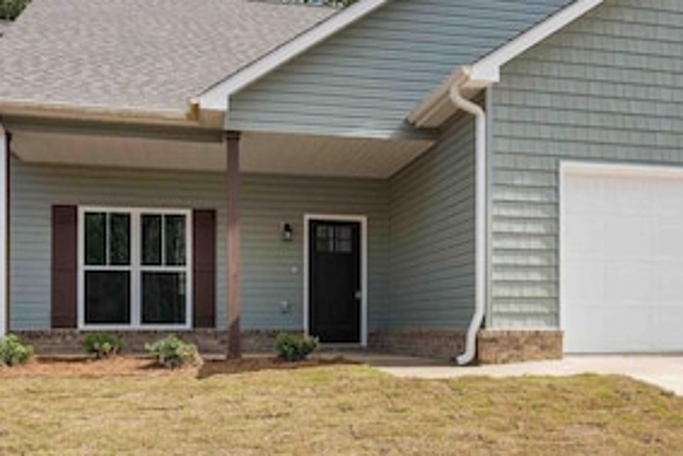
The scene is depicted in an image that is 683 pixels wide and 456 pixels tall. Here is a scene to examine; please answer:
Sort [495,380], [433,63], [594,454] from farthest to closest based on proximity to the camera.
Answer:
[433,63] > [495,380] > [594,454]

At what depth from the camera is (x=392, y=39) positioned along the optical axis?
10825 millimetres

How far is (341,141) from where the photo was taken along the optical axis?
10717 mm

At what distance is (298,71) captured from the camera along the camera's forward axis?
10.3 m

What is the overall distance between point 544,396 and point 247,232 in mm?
6763

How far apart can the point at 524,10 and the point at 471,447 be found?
7607 mm

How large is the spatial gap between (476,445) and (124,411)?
276 cm

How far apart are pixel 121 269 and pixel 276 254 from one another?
2.26m

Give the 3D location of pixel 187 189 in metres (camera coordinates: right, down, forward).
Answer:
(-2.29, -0.59, 12.76)

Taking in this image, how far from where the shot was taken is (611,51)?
967cm

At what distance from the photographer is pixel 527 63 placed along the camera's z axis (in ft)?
31.1

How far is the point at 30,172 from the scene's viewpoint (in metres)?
12.2

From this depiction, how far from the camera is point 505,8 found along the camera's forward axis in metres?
11.5

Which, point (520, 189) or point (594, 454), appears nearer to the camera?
point (594, 454)

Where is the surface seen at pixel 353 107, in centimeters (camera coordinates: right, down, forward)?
(15, -150, 1054)

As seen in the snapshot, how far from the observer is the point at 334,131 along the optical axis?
10399mm

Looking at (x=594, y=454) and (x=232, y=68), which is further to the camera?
(x=232, y=68)

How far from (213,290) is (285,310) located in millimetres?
1124

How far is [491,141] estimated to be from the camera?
30.7ft

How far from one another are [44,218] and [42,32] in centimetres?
264

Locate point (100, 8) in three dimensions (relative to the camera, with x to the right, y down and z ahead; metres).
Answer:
(-3.86, -3.53, 13.58)

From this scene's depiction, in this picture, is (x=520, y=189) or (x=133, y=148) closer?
(x=520, y=189)

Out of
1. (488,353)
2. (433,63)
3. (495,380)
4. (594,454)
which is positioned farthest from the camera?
(433,63)
